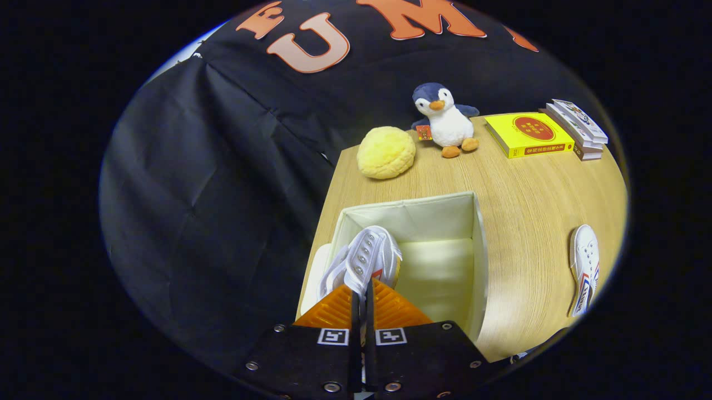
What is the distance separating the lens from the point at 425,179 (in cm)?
41.9

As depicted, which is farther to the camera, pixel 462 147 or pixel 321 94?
pixel 321 94

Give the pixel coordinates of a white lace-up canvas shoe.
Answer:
(364, 258)

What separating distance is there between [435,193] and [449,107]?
0.243m

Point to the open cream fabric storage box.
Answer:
(478, 250)

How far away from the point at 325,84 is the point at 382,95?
236mm

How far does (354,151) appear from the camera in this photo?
0.639m

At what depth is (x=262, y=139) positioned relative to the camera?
25.82 inches

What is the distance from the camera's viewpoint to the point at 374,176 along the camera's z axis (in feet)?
1.491

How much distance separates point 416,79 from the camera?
45.7cm

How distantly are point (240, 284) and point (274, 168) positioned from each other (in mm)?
575

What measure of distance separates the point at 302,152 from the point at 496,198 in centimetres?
80.9

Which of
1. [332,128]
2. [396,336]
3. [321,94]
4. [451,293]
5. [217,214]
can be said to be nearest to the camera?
[396,336]

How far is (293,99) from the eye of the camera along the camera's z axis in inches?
24.64

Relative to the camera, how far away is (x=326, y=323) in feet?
0.258

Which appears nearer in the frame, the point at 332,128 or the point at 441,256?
the point at 441,256

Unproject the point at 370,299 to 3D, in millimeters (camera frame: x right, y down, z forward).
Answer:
(6, 69, 105)

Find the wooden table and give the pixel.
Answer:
[528, 194]

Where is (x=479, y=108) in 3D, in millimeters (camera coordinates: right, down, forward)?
(436, -418, 468)

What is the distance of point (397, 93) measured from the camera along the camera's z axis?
541 millimetres
